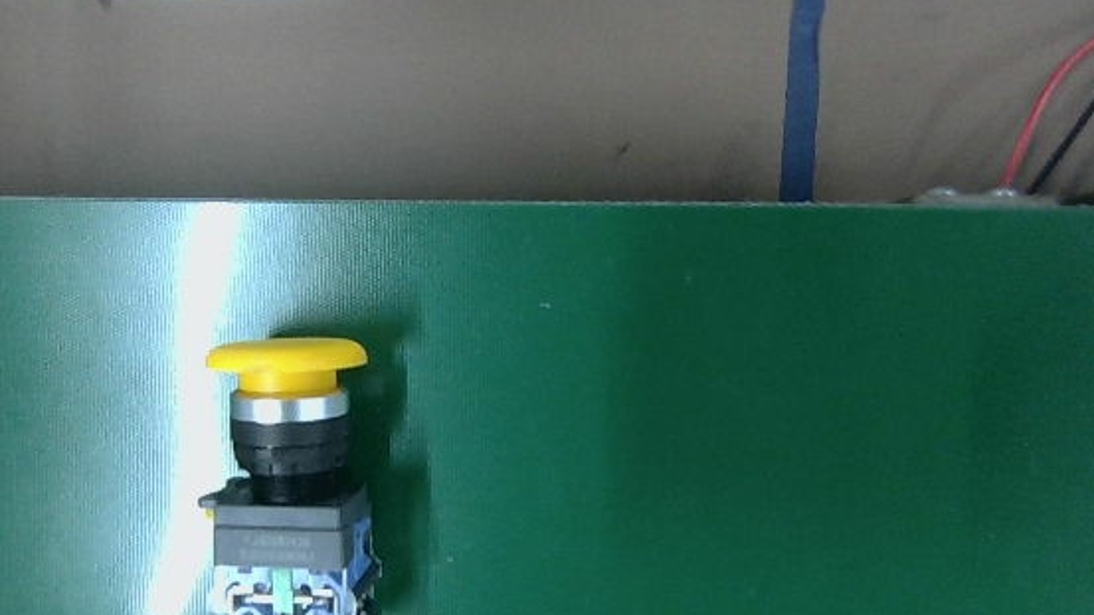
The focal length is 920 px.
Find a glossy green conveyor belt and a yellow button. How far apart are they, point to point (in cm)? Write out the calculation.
Glossy green conveyor belt: pixel (723, 473), depth ≈ 23.5 cm
Yellow button: pixel (279, 364), depth ≈ 22.4 cm
Offset in the image plane ≈ 11.4 cm
Depth offset = 23.5 - 22.4 = 1.1 cm
Distance = sqrt(offset in the image plane^2 + depth offset^2) = sqrt(11.4^2 + 1.1^2) = 11.5 cm
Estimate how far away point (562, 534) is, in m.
0.242
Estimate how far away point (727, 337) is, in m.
0.233
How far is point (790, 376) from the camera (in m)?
0.231
